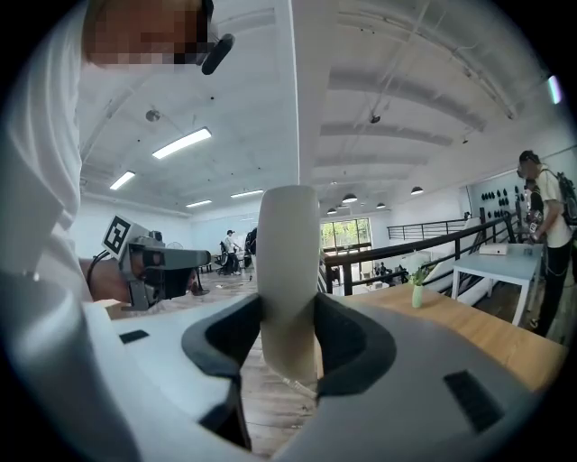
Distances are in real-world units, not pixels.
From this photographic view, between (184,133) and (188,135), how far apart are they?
1475 millimetres

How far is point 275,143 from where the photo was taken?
3459mm

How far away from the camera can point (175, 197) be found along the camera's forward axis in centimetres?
538.8

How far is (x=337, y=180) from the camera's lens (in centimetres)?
596.8

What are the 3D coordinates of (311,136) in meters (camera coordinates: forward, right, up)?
(1.239, 0.238, 0.952)

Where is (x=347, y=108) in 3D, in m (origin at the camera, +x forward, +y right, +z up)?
(2.295, 1.315, 2.671)

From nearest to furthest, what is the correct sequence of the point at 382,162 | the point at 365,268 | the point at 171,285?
the point at 171,285 < the point at 382,162 < the point at 365,268

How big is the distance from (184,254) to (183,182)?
6165mm

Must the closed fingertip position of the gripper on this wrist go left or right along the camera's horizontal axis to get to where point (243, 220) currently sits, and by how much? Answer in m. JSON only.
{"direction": "left", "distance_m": 2.002}

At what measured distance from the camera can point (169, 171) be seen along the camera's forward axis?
140.98 inches

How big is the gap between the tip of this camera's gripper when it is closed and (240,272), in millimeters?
5642

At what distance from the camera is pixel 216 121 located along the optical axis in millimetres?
2333

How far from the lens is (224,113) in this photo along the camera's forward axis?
2.185 metres

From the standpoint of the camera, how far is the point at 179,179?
418.6 cm

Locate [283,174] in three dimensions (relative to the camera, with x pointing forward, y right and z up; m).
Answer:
(5.219, -0.194, 2.170)

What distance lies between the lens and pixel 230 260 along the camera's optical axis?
5.237 meters

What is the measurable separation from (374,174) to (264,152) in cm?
510.7

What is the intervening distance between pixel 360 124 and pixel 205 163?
4687mm

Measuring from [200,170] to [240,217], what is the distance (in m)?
2.609

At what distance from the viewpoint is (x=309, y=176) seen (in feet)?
7.419

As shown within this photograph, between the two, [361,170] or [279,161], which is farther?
[361,170]

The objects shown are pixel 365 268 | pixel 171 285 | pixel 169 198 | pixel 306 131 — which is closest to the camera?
pixel 171 285

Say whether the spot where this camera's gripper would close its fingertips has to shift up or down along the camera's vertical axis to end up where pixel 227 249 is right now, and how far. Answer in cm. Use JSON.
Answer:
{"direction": "down", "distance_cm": 82.8}

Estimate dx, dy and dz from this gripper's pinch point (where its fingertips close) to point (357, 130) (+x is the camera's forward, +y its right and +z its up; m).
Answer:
(2.858, 1.869, 2.709)

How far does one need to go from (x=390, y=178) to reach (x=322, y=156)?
13.747 ft

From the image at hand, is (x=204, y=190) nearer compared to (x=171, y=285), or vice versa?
(x=171, y=285)

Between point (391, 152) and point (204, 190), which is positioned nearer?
point (391, 152)
